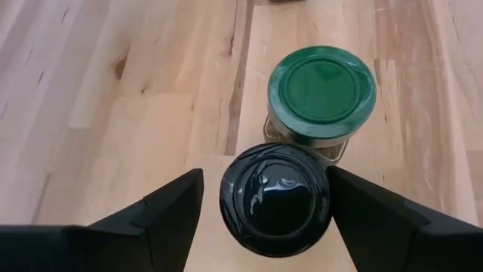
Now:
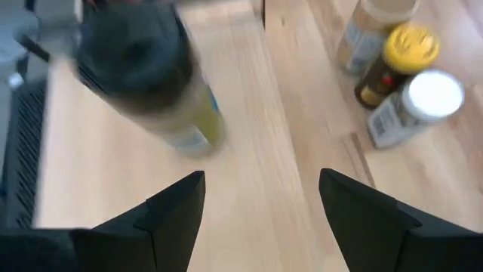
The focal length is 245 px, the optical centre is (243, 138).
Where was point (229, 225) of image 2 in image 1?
out of view
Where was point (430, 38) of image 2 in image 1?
out of view
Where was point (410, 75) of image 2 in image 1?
out of view
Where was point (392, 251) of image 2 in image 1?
on the gripper
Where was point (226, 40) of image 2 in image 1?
out of view
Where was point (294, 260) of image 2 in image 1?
out of view
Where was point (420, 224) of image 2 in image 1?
on the gripper
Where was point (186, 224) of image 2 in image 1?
on the gripper
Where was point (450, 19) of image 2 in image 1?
out of view
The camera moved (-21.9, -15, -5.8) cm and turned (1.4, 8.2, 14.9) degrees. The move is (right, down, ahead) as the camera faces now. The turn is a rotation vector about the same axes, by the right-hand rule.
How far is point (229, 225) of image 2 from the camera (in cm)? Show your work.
Same point in image 1: out of view, so can't triangulate
Depth by eye ≈ 16.6 cm
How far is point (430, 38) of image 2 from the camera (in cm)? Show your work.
Same point in image 1: out of view, so can't triangulate
Depth by eye ≈ 23.9 cm
